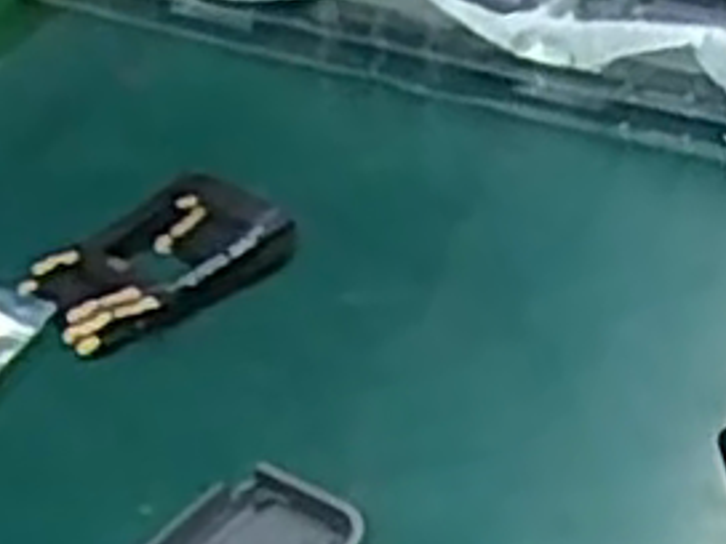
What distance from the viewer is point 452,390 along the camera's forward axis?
44.0 centimetres

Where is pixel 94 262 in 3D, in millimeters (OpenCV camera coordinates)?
(-73, -3, 473)

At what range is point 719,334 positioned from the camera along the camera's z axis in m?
0.450

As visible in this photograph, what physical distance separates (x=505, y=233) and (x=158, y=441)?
12.9 cm

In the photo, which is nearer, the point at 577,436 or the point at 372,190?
the point at 577,436

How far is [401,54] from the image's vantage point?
555mm

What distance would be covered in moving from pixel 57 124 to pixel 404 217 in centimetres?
11.6

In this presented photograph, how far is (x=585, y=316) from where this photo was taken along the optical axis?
18.30 inches

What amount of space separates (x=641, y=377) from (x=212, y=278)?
0.119m

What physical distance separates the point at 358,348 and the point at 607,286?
0.075 m

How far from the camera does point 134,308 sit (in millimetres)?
454

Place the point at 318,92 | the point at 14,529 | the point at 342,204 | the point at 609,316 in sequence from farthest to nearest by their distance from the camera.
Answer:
1. the point at 318,92
2. the point at 342,204
3. the point at 609,316
4. the point at 14,529

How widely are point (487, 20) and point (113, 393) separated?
185 mm

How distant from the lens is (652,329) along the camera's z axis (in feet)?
1.495

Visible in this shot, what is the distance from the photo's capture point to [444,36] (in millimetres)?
549

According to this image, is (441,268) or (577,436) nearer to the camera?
(577,436)

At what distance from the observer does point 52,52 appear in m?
0.584

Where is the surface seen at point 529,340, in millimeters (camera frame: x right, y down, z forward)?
(45, 18, 456)

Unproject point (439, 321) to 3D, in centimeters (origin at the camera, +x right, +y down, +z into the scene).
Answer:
(2.1, 1.3, 46.3)

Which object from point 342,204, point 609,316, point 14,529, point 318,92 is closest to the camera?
point 14,529

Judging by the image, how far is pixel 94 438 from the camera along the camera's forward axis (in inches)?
16.64

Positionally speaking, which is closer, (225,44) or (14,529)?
(14,529)

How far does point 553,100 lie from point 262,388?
0.157 metres
